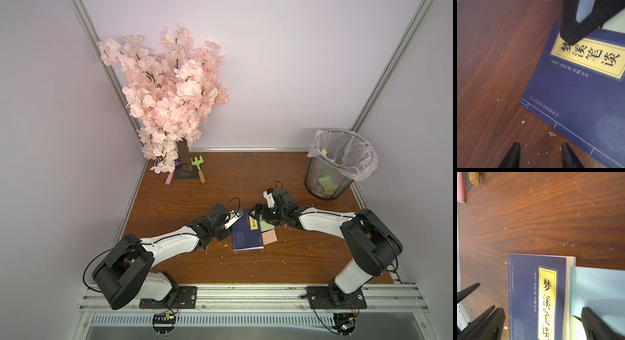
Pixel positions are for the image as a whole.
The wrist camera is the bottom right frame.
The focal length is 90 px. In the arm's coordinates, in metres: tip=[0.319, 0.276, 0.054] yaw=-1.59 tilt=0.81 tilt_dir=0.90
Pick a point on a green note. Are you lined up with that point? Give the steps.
Green note: pixel (612, 295)
Where the gripper would land, going straight down: (556, 298)
Error right in the picture ≈ 0.057 m
Error up in the picture ≈ 0.017 m
Picture right, in the arm's axes = (cos(yaw), sin(yaw)) = (cos(-1.59), sin(-1.59)) = (-0.019, -1.000)
Picture up, in the arm's axes = (-sin(yaw), cos(yaw)) = (1.000, -0.019)
Move = error right × picture right + error up × picture up = 0.057 × (-0.019, -1.000) + 0.017 × (1.000, -0.019) = (0.016, -0.057) m
Target = tip + move = (0.319, 0.276) + (0.016, -0.057) = (0.335, 0.219) m
Distance to move = √(0.016² + (-0.057)²) = 0.059 m
Lined up (within 0.02 m)? 0.059 ≥ 0.02, so no
